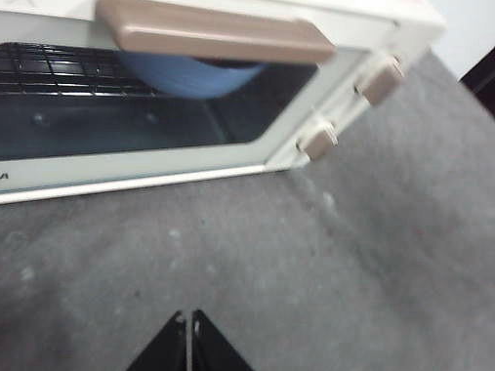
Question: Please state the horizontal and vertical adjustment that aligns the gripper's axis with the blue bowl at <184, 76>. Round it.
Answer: Left 0.01 m / up 0.06 m.

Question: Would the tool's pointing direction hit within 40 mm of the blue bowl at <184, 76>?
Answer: No.

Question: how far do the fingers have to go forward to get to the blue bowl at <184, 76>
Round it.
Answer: 0.19 m.

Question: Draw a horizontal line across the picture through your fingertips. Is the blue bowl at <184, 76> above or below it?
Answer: Above.

